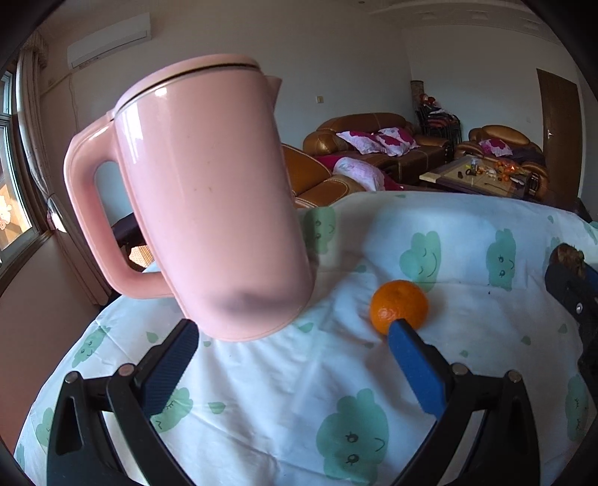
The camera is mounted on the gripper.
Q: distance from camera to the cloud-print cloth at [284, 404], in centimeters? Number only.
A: 13.1
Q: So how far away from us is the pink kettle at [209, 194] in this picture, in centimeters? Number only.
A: 12.5
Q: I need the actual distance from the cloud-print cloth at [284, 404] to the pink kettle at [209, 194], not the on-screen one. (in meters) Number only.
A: 0.143
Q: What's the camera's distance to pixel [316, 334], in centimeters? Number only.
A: 17.7
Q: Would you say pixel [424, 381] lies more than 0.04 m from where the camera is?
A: Yes.
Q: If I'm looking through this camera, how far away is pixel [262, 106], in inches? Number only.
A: 5.0
